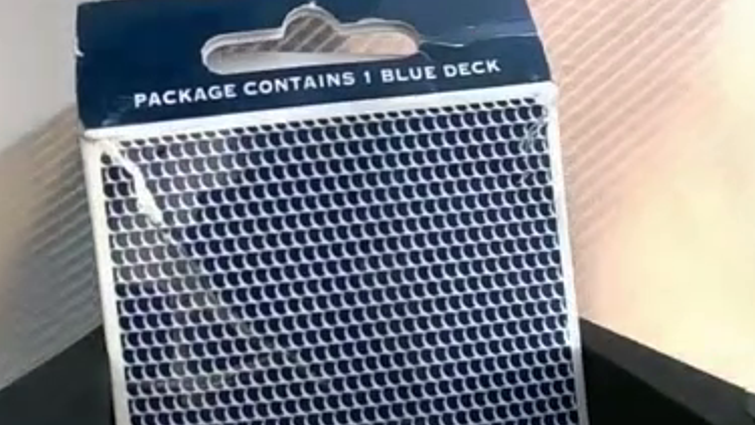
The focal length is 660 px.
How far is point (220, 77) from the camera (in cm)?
9.6
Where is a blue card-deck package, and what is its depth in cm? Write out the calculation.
Position in the image: (335, 313)
Opposite edges: (105, 324), (571, 272)
Size in the image = sqrt((571 - 105)^2 + (324 - 272)^2) = 469 px
Actual size ≈ 6.8 cm
Depth = focal length * actual size / size in the image = 660 * 6.8 / 469 = 9.6 cm
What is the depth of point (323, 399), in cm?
9.5
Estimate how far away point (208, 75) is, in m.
0.10
